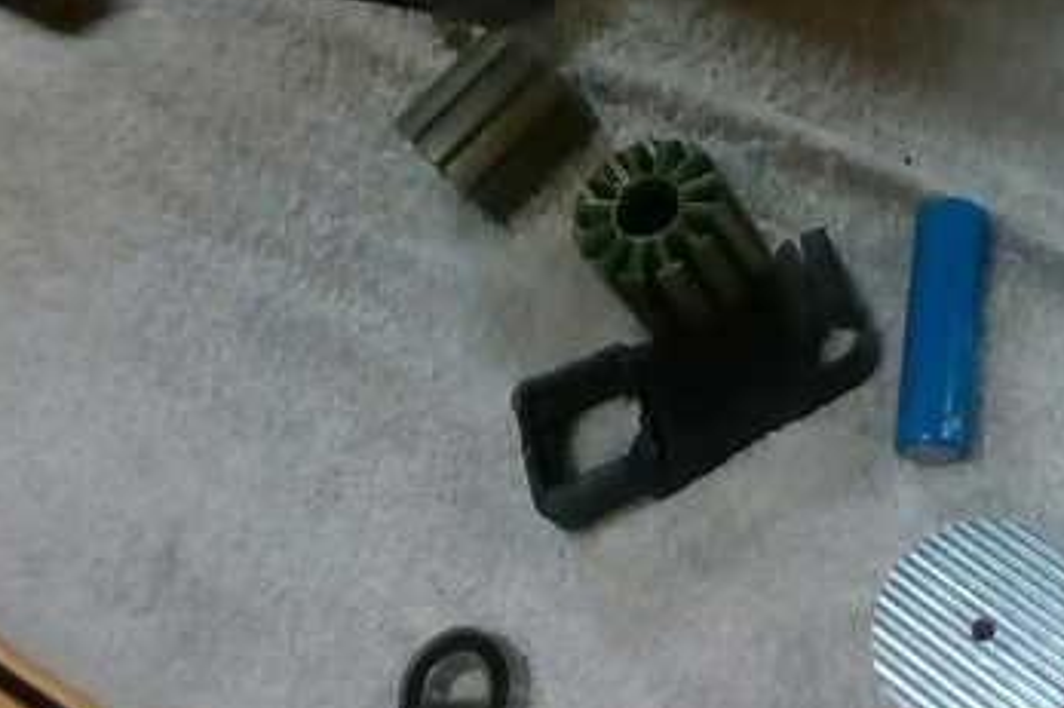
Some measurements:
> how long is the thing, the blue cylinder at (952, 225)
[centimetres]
~6.5 centimeters
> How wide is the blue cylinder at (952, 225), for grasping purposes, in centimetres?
~1.7 centimeters
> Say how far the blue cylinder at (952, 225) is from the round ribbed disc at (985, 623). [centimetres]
~10.4 centimeters
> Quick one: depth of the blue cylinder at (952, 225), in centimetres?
~45.1 centimeters
